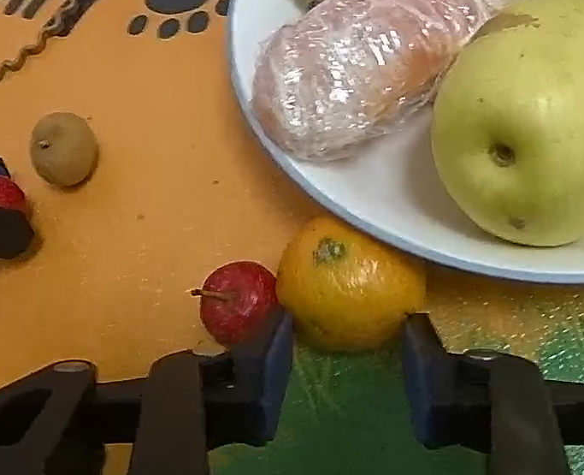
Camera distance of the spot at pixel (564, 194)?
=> 0.133 m
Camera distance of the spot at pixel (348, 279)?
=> 0.159 m
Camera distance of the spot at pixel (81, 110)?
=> 0.258 m
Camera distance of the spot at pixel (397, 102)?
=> 0.170 m
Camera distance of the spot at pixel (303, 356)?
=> 0.189 m
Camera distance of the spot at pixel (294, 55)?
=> 0.168 m
